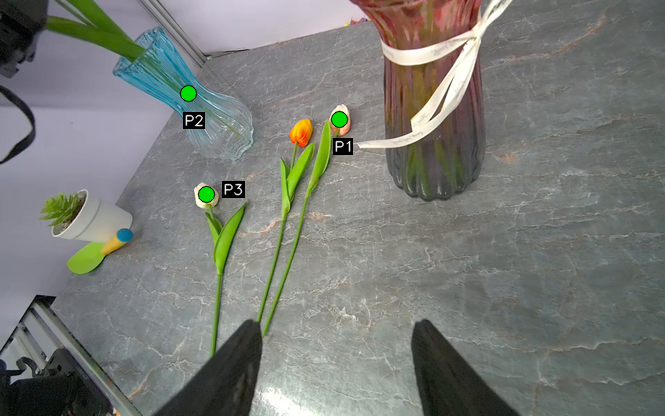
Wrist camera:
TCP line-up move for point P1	right by 0.5 cm, up by 3.5 cm
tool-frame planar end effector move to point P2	left by 22.8 cm, up by 6.8 cm
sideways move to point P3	left by 22.1 cm
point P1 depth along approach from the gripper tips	30.9 cm
